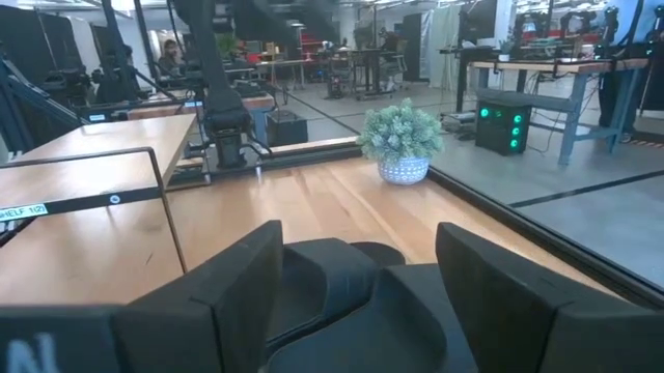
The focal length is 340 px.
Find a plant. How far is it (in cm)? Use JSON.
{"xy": [402, 133], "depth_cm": 57.2}
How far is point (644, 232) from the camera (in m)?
1.951
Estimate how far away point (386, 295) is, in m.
0.298
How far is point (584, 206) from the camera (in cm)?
229.0
